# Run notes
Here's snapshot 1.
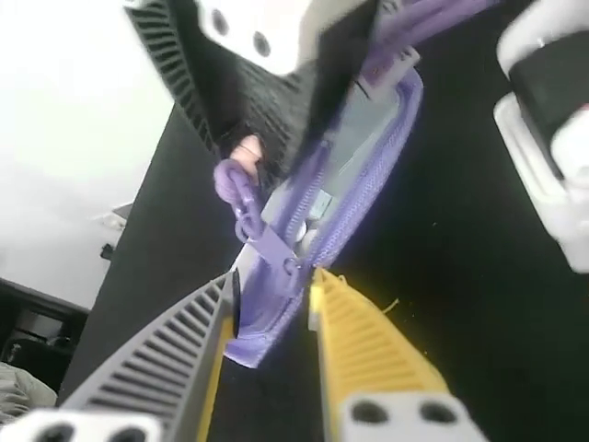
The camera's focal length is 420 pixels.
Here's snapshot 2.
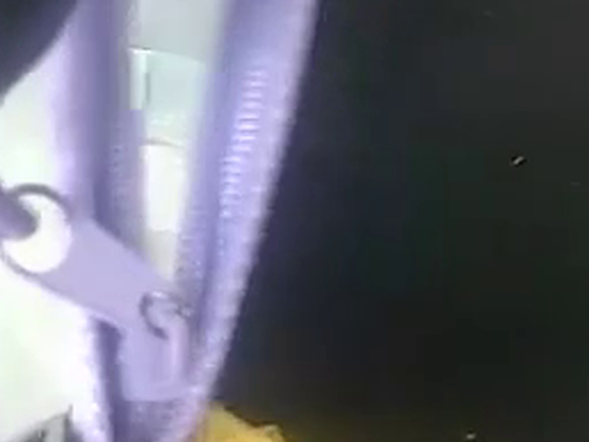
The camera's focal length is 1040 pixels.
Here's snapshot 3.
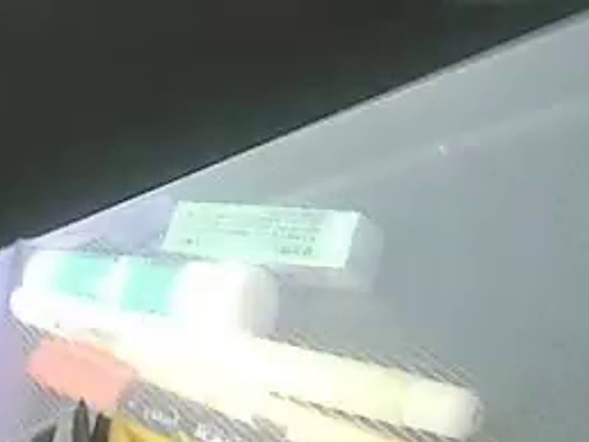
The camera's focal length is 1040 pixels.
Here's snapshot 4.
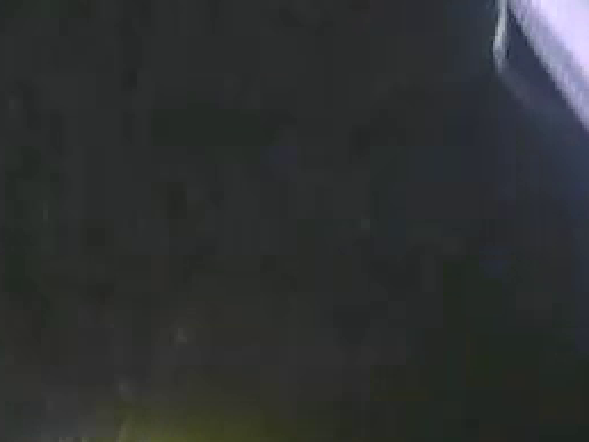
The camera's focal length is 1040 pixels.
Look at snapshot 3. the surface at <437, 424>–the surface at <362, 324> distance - 41 millimetres.
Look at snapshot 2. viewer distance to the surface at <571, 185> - 205 millimetres.
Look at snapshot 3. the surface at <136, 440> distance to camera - 131 millimetres.
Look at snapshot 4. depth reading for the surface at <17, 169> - 214 millimetres.
